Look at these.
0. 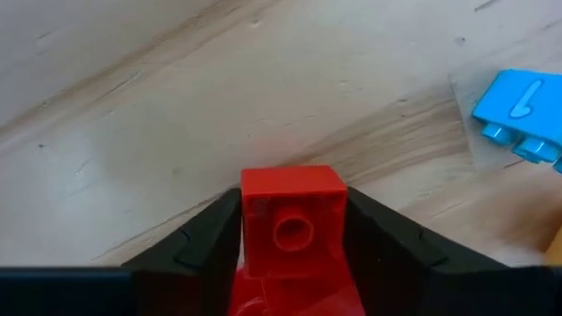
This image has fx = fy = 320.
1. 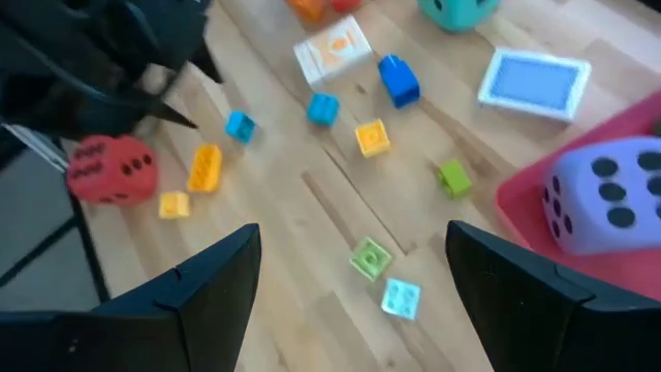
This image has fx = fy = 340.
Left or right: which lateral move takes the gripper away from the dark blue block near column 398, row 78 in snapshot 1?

left

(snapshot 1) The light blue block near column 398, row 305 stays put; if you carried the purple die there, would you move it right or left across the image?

left

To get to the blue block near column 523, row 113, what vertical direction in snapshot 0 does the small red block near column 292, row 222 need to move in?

up

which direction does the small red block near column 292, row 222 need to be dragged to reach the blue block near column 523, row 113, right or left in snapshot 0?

right

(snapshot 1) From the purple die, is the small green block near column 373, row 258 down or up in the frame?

down

